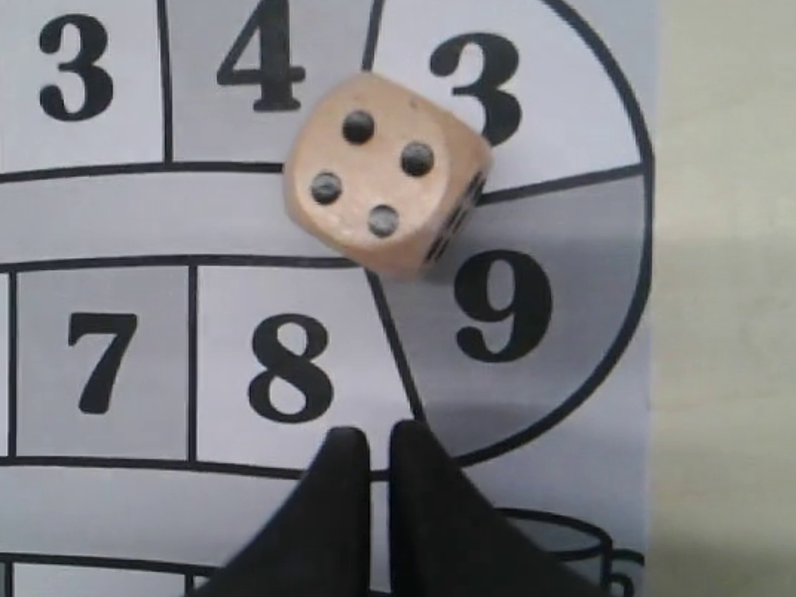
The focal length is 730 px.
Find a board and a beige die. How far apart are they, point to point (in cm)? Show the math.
Board: at (121, 352), depth: about 16.6 cm
Beige die: at (385, 170), depth: about 12.1 cm
Gap in the image plane: about 6.6 cm
Depth gap = 16.6 - 12.1 = 4.5 cm
Total distance = sqrt(gap in the image plane^2 + depth gap^2) = sqrt(6.6^2 + 4.5^2) = 8.0 cm
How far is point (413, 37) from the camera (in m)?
0.15
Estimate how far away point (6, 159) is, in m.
0.17
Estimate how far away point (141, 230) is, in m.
0.16
